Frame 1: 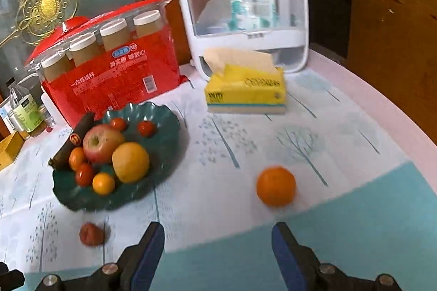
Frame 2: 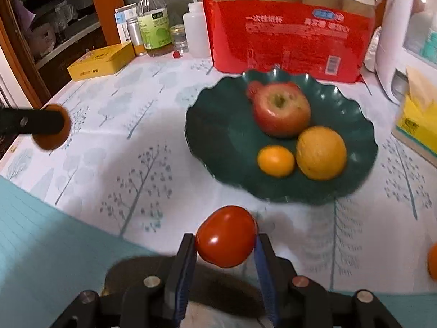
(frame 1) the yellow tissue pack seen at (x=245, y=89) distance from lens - 0.325 m
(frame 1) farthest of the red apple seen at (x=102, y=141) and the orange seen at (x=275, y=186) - the red apple
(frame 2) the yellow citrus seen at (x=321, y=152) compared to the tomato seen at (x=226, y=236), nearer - the tomato
